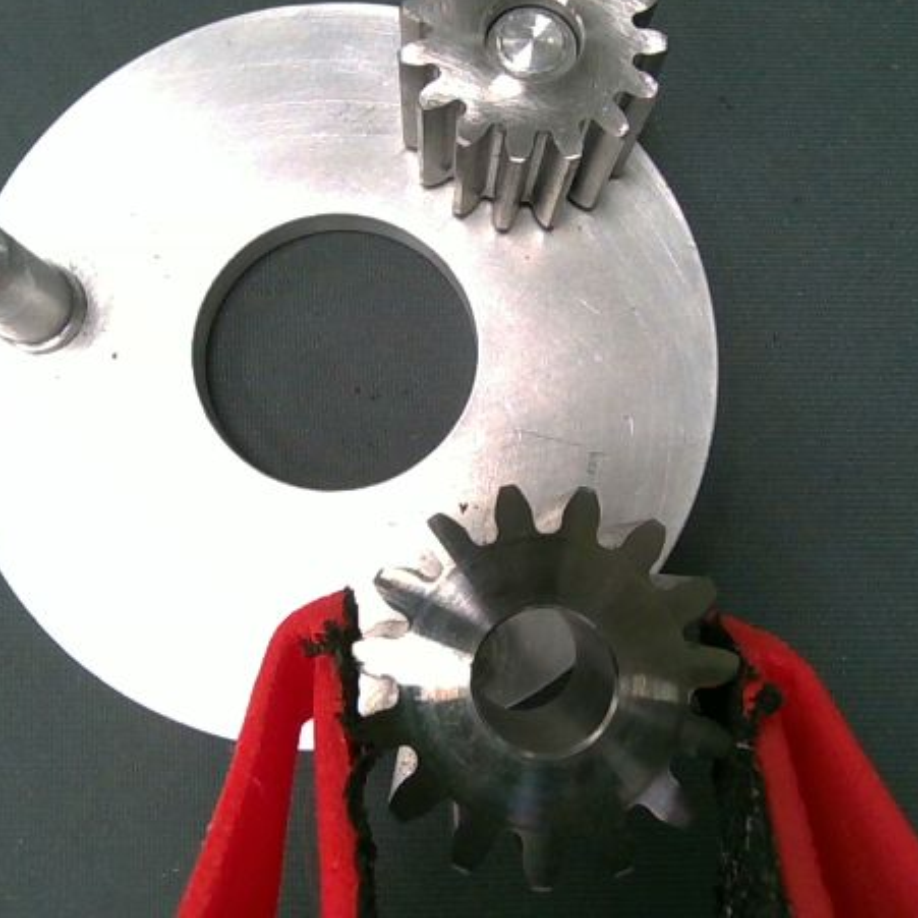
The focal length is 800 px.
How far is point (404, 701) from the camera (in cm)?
8.1
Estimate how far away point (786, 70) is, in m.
0.152
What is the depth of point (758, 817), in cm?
7.2
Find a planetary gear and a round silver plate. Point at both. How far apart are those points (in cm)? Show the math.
Planetary gear: pixel (532, 678), depth ≈ 10.9 cm
Round silver plate: pixel (247, 135), depth ≈ 13.8 cm
Difference in the image plane ≈ 9.8 cm
Depth difference = 13.8 - 10.9 = 2.9 cm
Distance = √(difference in the image plane² + depth difference²) = √(9.8² + 2.9²) = 10.2 cm
